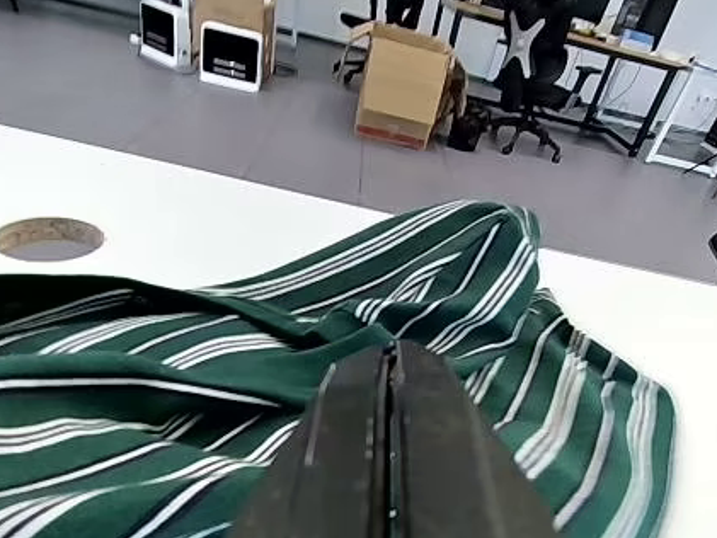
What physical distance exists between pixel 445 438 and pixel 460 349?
20.8cm

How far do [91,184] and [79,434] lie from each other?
24.3cm

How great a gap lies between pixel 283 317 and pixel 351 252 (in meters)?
0.065

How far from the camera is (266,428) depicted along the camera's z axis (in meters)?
0.208

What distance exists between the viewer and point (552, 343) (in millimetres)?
290

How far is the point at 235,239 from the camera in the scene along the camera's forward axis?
1.167ft

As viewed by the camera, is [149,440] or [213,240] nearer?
[149,440]

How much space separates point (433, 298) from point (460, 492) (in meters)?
0.227

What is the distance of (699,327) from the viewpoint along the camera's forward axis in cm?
37.8

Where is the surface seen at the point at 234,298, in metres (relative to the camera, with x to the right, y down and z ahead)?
(-0.063, 0.016, 0.272)

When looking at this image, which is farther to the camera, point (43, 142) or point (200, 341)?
point (43, 142)

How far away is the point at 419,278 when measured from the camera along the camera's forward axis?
11.54 inches

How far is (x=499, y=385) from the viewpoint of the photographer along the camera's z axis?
257 mm

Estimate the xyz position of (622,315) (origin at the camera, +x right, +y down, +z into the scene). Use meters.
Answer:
(0.196, 0.035, 0.366)

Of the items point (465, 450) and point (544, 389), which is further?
point (544, 389)

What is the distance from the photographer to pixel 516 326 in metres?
0.285

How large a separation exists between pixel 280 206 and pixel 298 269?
0.374ft

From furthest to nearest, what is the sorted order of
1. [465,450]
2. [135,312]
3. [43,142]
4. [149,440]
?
[43,142]
[135,312]
[149,440]
[465,450]

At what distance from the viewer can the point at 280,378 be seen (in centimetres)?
22.8

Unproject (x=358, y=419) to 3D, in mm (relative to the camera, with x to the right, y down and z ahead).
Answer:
(0, 22, 73)

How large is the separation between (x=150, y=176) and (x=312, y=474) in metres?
0.389

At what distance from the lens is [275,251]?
0.349m

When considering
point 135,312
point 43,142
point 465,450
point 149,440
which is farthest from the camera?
point 43,142
